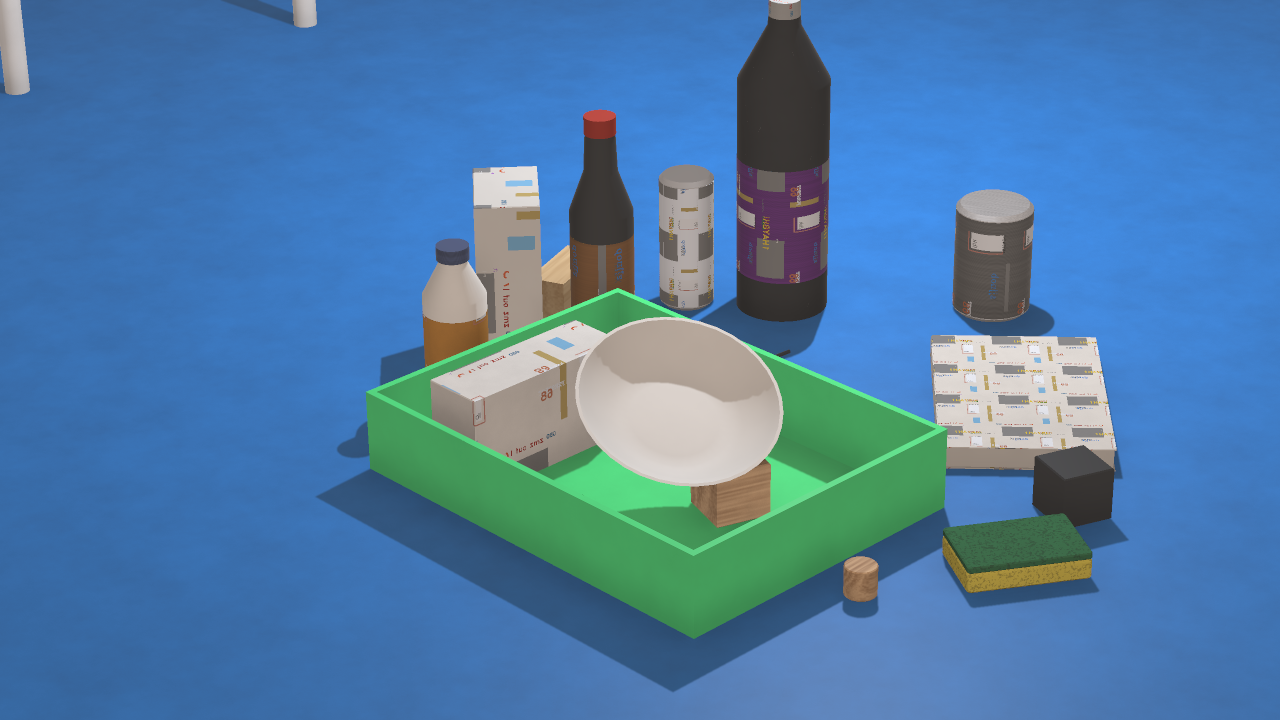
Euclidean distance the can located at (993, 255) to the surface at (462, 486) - 0.61 metres
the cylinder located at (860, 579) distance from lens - 2.36 metres
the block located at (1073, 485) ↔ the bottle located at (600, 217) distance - 0.53 metres
